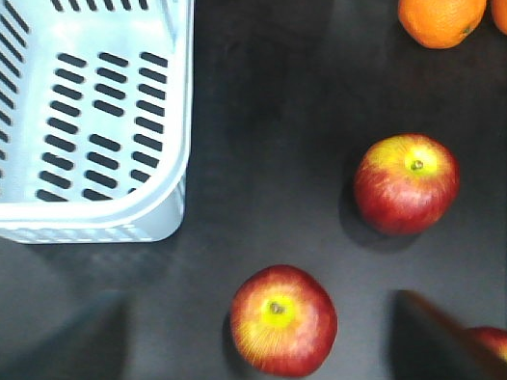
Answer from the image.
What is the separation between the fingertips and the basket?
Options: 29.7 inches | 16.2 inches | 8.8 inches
16.2 inches

